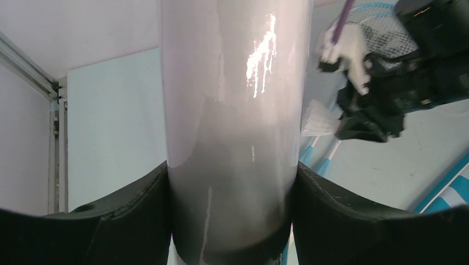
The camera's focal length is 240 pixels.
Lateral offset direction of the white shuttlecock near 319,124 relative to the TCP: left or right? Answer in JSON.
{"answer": "right"}
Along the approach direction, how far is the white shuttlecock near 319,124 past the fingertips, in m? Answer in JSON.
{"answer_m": 0.169}
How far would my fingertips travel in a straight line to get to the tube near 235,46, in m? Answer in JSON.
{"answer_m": 0.085}
